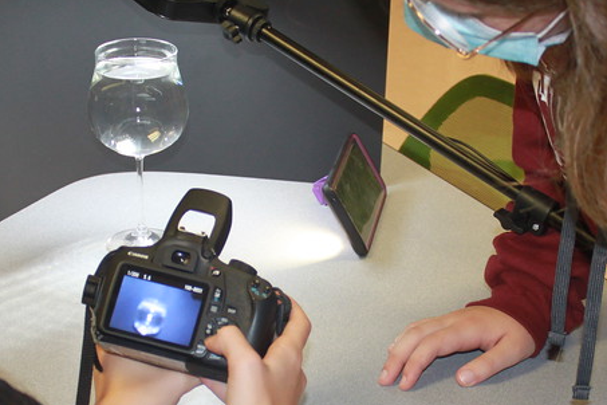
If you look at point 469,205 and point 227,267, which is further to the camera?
point 469,205

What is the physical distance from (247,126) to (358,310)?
35 centimetres

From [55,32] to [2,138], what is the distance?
13cm

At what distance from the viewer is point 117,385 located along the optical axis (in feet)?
3.10

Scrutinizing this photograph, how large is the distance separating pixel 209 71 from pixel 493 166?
502mm

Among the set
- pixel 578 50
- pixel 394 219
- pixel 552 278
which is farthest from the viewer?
pixel 394 219

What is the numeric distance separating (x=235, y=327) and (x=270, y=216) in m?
0.49

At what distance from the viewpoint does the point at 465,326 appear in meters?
1.05

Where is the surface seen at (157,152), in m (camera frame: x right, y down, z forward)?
(-0.17, -0.06, 1.35)

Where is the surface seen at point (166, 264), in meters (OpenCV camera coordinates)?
(-0.10, 0.05, 0.86)

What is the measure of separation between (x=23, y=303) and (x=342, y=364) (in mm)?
326

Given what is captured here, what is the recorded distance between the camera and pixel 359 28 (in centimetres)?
136

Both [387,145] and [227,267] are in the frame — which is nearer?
[227,267]

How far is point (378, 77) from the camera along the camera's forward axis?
1.39 meters

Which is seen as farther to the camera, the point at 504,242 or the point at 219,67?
the point at 219,67

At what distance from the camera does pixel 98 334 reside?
86 cm

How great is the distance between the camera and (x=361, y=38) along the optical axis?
137cm

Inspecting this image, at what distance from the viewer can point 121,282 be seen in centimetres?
86

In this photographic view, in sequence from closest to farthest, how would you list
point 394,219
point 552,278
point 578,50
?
point 578,50
point 552,278
point 394,219

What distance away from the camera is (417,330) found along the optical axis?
105cm

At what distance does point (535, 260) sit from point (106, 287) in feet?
1.50

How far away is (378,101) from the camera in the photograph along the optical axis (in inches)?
38.2

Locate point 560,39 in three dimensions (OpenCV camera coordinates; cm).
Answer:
(18, -11, 81)
